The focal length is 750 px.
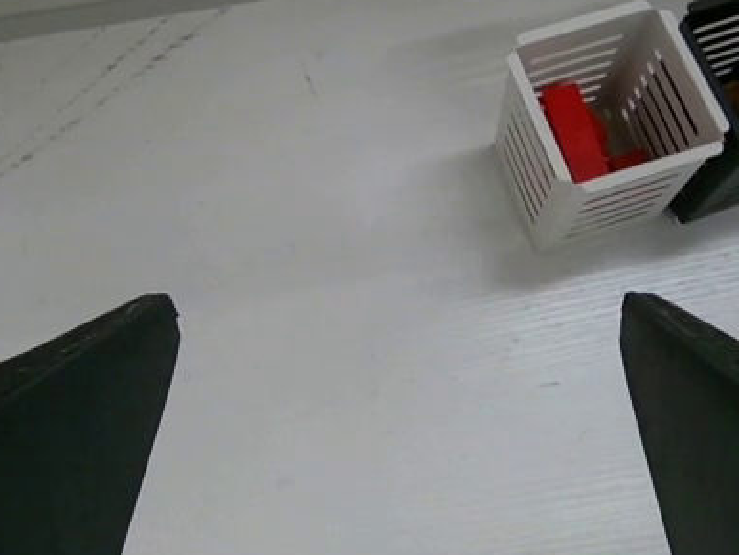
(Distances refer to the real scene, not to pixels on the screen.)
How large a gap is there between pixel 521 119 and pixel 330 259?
0.452ft

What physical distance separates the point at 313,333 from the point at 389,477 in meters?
0.087

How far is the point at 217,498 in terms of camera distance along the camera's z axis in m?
0.404

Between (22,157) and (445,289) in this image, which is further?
(22,157)

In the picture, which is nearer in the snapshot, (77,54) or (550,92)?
(550,92)

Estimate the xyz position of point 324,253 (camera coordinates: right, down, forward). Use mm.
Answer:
(-25, -14, 434)

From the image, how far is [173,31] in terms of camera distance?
18.86 inches

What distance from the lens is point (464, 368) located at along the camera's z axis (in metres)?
0.411

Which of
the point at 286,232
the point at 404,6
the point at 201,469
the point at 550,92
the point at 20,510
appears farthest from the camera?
the point at 404,6

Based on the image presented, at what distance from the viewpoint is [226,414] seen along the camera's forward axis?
16.31 inches

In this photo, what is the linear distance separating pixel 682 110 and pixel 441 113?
149mm

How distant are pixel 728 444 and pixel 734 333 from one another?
34.5 centimetres

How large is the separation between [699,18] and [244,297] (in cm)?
28.2

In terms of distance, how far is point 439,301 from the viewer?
0.422 metres

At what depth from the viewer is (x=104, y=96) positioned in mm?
470

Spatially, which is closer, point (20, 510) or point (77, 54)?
point (20, 510)

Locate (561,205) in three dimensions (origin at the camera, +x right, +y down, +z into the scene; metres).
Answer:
(0.091, -0.034, 0.347)

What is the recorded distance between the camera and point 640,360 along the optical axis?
13.6cm

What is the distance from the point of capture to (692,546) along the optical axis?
113 millimetres

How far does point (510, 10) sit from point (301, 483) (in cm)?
31.3

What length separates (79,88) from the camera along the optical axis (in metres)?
0.473

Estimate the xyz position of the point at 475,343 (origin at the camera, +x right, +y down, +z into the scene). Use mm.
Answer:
(59, 36, 414)

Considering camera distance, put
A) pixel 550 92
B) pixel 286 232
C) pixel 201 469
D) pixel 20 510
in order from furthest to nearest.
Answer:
pixel 286 232 → pixel 201 469 → pixel 550 92 → pixel 20 510
